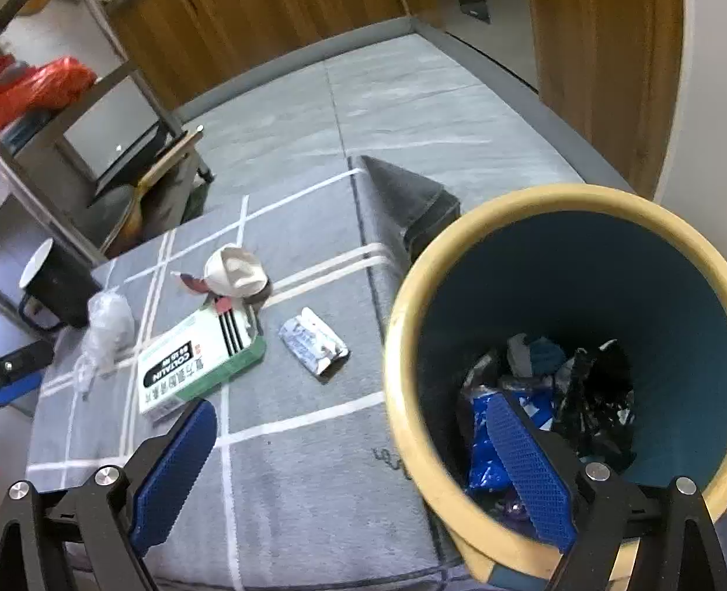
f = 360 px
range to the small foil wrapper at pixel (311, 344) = 25 cm.
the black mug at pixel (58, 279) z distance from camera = 33 cm.
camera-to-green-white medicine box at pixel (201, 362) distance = 26 cm.
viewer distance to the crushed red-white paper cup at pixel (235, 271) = 29 cm.
